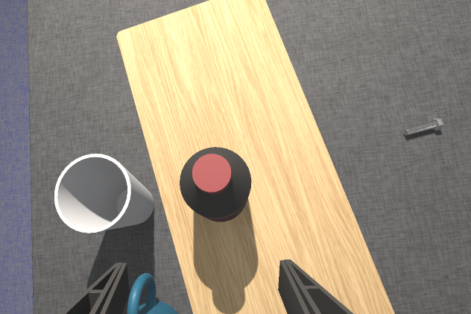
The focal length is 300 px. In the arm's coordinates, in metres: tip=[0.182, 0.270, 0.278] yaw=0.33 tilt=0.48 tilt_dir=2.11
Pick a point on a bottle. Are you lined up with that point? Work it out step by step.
Bottle: at (215, 181)
Going straight down, the gripper lands at: (223, 250)
Error right in the picture ~ 0.000 m
Error up in the picture ~ 0.057 m
Picture right, in the arm's axes = (cos(yaw), sin(yaw)) = (cos(0.33), sin(0.33)) = (0.946, 0.324)
Picture up, in the arm's axes = (-sin(yaw), cos(yaw)) = (-0.324, 0.946)
Move = error right * picture right + error up * picture up = 0.000 * (0.946, 0.324) + 0.057 * (-0.324, 0.946) = (-0.018, 0.054) m
Goal = tip + move = (0.182, 0.270) + (-0.018, 0.054) = (0.164, 0.324) m
Distance to move = sqrt((-0.018)**2 + 0.054**2) = 0.057 m
Lined up (within 0.02 m)? 0.057 >= 0.02, so no
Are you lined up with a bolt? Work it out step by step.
Bolt: at (432, 125)
Going straight down, the gripper lands at: (223, 250)
Error right in the picture ~ 0.242 m
Error up in the picture ~ 0.136 m
Picture right, in the arm's axes = (cos(yaw), sin(yaw)) = (cos(0.33), sin(0.33)) = (0.946, 0.324)
Picture up, in the arm's axes = (-sin(yaw), cos(yaw)) = (-0.324, 0.946)
Move = error right * picture right + error up * picture up = 0.242 * (0.946, 0.324) + 0.136 * (-0.324, 0.946) = (0.185, 0.207) m
Goal = tip + move = (0.182, 0.270) + (0.185, 0.207) = (0.367, 0.477) m
Distance to move = sqrt(0.185**2 + 0.207**2) = 0.278 m
Lined up (within 0.02 m)? 0.278 >= 0.02, so no
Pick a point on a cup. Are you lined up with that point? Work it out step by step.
Cup: at (100, 195)
Going straight down, the gripper lands at: (223, 250)
Error right in the picture ~ -0.130 m
Error up in the picture ~ 0.061 m
Picture right, in the arm's axes = (cos(yaw), sin(yaw)) = (cos(0.33), sin(0.33)) = (0.946, 0.324)
Picture up, in the arm's axes = (-sin(yaw), cos(yaw)) = (-0.324, 0.946)
Move = error right * picture right + error up * picture up = -0.130 * (0.946, 0.324) + 0.061 * (-0.324, 0.946) = (-0.143, 0.016) m
Goal = tip + move = (0.182, 0.270) + (-0.143, 0.016) = (0.039, 0.286) m
Distance to move = sqrt((-0.143)**2 + 0.016**2) = 0.144 m
Lined up (within 0.02 m)? 0.144 >= 0.02, so no
